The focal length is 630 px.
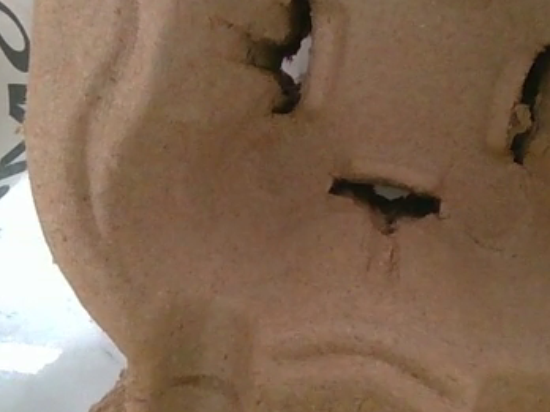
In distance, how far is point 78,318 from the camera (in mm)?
186

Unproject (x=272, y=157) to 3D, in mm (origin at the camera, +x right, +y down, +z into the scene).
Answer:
(0, -9, 116)

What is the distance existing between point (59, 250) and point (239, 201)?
3.1cm

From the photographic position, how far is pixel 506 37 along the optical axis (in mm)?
113

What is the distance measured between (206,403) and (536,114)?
0.079 meters

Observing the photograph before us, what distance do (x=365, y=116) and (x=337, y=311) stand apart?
1.65 inches

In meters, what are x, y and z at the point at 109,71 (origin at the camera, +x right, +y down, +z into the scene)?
(-0.022, -0.018, 0.084)

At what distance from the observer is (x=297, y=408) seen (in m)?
0.095

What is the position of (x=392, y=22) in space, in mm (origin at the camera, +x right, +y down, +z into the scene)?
(22, -34, 116)

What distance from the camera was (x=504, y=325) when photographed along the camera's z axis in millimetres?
99

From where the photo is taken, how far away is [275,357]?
96 millimetres

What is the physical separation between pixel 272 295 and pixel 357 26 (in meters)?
0.053

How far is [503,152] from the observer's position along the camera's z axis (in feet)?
0.385

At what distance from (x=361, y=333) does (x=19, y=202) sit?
124 millimetres

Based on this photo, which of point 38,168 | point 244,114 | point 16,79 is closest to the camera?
point 38,168

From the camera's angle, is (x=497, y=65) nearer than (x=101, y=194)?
No

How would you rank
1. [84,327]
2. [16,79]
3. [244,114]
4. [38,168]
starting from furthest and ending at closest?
[84,327], [16,79], [244,114], [38,168]

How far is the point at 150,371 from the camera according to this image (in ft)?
0.319

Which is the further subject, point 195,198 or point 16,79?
point 16,79

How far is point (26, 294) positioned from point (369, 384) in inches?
5.07

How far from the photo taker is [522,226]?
0.110 metres

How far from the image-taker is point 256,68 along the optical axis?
0.111 meters
